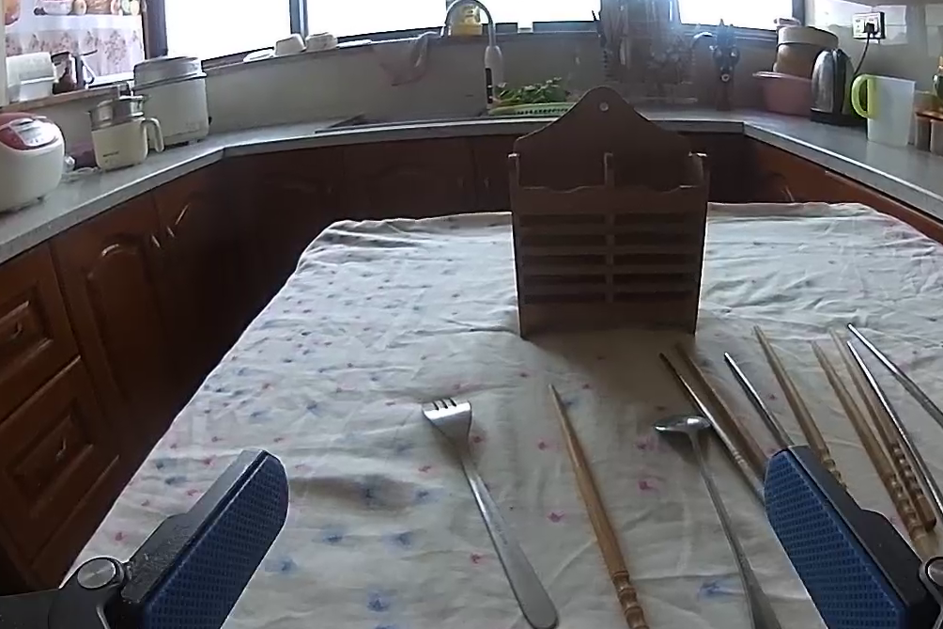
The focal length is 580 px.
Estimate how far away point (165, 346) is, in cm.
117.1
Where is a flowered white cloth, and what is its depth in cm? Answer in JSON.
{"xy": [363, 326], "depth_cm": 47.2}
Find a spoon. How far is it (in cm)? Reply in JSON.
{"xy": [725, 533], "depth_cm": 24.8}
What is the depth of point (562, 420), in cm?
34.0
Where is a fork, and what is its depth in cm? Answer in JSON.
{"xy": [490, 514], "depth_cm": 27.0}
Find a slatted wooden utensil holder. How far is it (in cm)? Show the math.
Position in the image: (608, 242)
Edge pixels: (605, 87), (612, 329)
Size in pixels = √((612 − 605)² + (329 − 87)²) = 242 px
Actual size ≈ 19.4 cm
Depth = focal length × actual size / size in pixels = 580 × 19.4 / 242 = 46.5 cm
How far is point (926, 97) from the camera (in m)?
1.131
